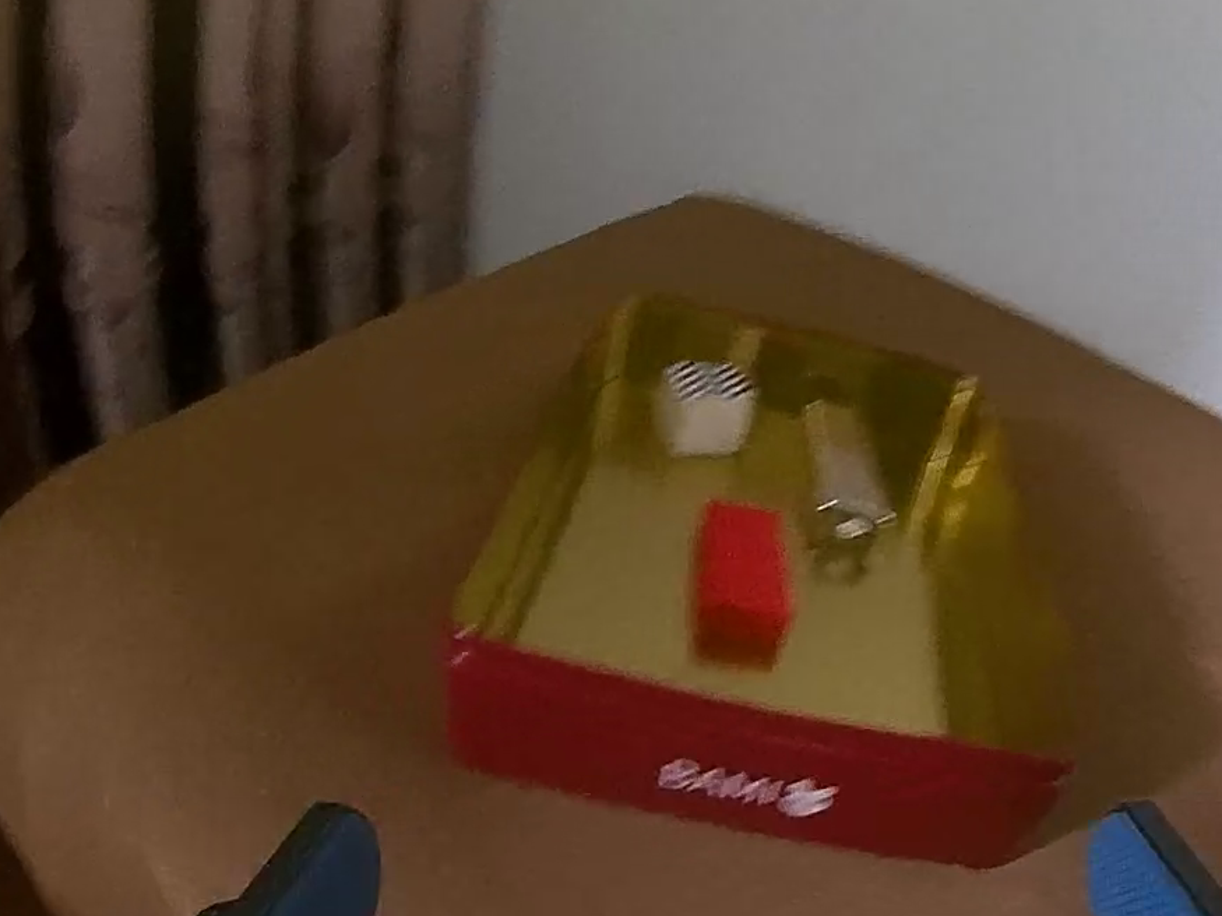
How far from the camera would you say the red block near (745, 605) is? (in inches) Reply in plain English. The distance from the camera to the red block near (745, 605) is 12 inches.
